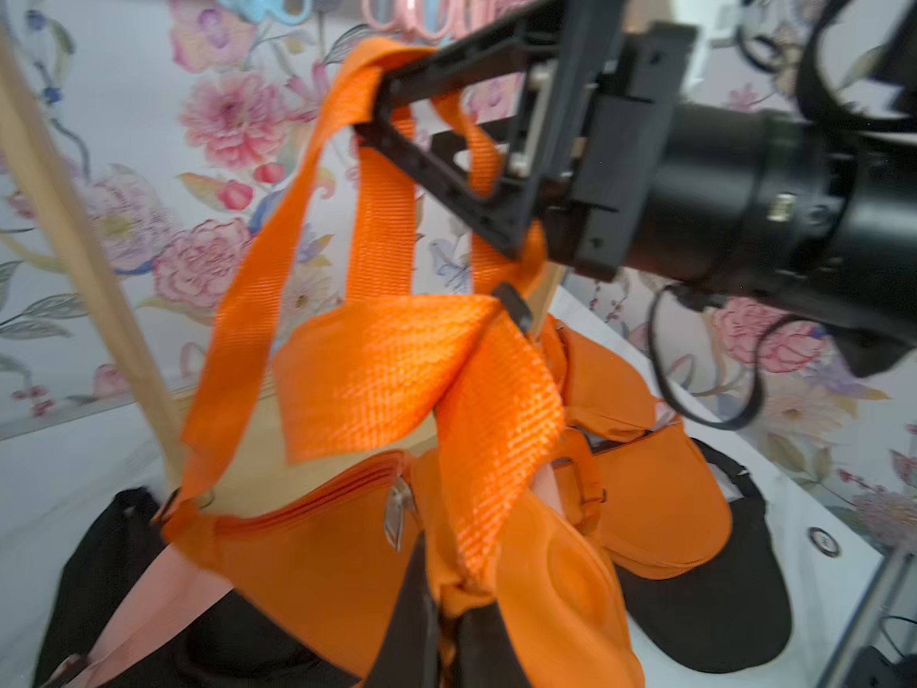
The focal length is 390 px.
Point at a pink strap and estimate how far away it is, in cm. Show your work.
Pixel: (177, 589)
Endpoints: (122, 601), (159, 647)
Apparent size = √((159 − 122)² + (647 − 601)²) = 59 px
Real size ≈ 4.7 cm
Distance from the camera = focal length × real size / apparent size = 390 × 4.7 / 59 = 31.1 cm
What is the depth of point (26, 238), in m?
0.425
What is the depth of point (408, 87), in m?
0.125
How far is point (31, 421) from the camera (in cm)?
52.7
